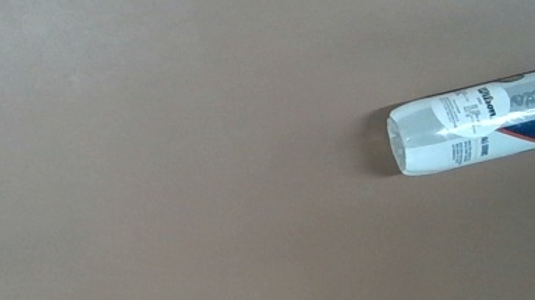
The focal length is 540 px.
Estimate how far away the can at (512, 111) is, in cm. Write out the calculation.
Actual size: about 7.2 cm
Opposite edges: (505, 78), (522, 151)
Apparent size = sqrt((522 - 505)^2 + (151 - 78)^2) = 75 px
Depth = focal length * actual size / apparent size = 540 * 7.2 / 75 = 51.8 cm
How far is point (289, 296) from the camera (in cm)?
63.4
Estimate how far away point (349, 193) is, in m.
0.598
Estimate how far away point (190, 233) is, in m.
0.618
